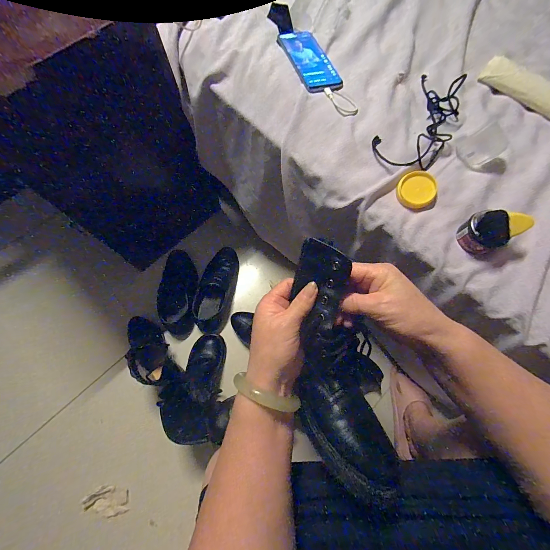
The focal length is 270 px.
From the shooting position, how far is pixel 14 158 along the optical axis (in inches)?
23.94

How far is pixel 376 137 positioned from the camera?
43.7 centimetres

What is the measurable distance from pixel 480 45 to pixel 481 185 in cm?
37.8

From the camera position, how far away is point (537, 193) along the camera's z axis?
0.393 m

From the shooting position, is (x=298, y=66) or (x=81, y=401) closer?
(x=298, y=66)

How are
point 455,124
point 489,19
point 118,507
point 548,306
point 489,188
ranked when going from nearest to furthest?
point 548,306
point 489,188
point 455,124
point 489,19
point 118,507

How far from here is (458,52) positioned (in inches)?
20.06

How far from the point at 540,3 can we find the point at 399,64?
403mm

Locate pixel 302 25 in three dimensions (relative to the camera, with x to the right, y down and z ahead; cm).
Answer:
(5.5, -50.7, 54.1)

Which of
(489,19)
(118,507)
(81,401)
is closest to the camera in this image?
(489,19)

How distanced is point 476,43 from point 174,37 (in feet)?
2.018

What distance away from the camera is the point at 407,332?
9.90 inches

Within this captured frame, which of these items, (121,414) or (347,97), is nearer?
(347,97)

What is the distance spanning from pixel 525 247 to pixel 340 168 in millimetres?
289

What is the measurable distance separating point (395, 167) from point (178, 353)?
714 millimetres

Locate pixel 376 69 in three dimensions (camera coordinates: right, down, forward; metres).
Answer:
(0.189, -0.381, 0.494)

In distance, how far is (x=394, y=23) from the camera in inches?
21.39

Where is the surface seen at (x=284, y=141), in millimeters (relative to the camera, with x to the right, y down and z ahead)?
(17, -237, 471)

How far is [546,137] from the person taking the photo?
1.425 feet

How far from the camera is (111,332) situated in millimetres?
847

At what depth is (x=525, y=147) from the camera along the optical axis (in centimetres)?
42.8

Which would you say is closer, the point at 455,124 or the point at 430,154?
the point at 430,154

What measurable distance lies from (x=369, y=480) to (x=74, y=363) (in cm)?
82.7
